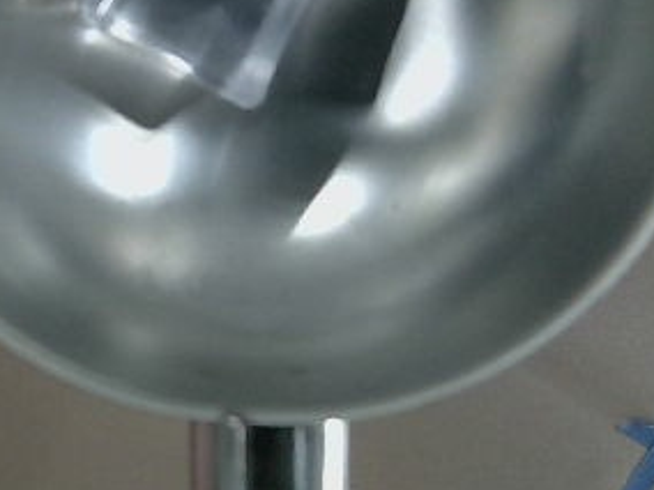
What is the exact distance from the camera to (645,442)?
1.278ft

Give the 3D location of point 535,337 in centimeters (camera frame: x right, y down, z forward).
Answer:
(2.4, 1.1, 12.9)

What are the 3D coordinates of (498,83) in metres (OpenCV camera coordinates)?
(0.020, -0.019, 0.132)

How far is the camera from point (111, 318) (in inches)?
5.13

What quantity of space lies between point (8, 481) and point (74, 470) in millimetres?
21

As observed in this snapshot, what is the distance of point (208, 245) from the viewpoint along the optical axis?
0.451ft

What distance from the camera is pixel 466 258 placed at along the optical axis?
0.133 m

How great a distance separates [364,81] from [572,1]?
0.089ft

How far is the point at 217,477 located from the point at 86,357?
2.2 cm

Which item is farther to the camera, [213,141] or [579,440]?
[579,440]

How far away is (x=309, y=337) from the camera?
5.24 inches

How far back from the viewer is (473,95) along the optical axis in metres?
0.135

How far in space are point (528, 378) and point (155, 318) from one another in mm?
257

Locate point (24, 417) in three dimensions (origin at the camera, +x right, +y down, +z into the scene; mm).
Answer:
(-94, 54, 321)

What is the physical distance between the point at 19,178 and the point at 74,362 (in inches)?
1.06

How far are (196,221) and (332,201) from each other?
0.018m

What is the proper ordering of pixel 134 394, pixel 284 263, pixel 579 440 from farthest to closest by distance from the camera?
1. pixel 579 440
2. pixel 284 263
3. pixel 134 394

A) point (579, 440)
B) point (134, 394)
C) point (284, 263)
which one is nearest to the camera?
point (134, 394)

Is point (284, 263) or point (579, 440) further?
point (579, 440)

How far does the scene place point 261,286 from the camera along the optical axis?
0.451 ft

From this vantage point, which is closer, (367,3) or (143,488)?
(367,3)

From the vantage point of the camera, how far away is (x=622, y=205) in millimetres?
126

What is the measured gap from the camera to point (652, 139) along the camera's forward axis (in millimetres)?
126
